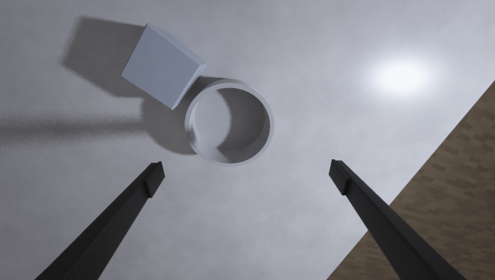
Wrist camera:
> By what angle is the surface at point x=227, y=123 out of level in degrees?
0
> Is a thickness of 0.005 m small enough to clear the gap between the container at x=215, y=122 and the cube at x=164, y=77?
Yes.
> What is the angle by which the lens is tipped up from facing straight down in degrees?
24
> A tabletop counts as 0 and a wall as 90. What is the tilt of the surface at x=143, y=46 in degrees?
0
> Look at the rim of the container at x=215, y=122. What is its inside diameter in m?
0.068
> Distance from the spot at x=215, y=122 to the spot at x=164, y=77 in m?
0.065
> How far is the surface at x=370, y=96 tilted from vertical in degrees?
90
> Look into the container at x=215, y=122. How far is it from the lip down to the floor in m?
0.026
